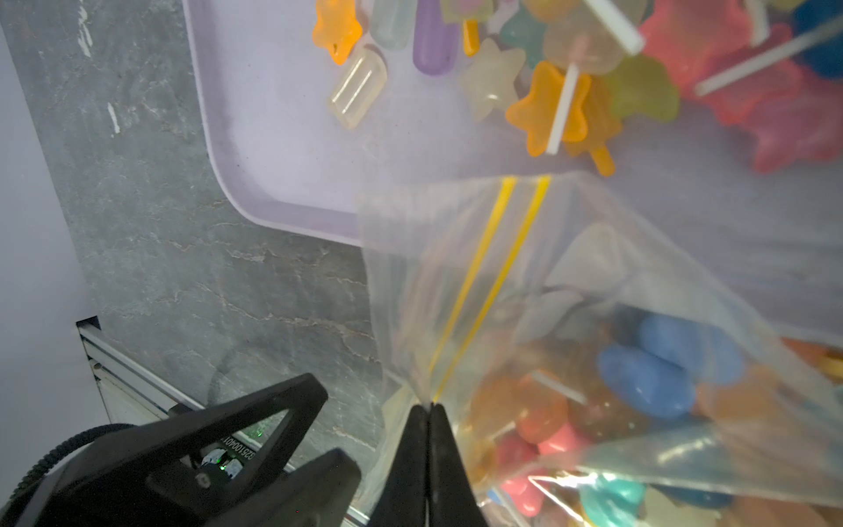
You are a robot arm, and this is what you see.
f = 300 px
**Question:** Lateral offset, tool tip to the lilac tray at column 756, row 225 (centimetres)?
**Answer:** That's 8.8 centimetres right.

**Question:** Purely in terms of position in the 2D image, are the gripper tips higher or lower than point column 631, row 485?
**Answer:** The gripper tips are higher in the 2D image.

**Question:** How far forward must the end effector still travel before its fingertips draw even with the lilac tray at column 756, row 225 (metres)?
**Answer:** 0.011 metres ahead.

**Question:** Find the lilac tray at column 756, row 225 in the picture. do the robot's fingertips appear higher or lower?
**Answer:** The robot's fingertips are lower in the picture.

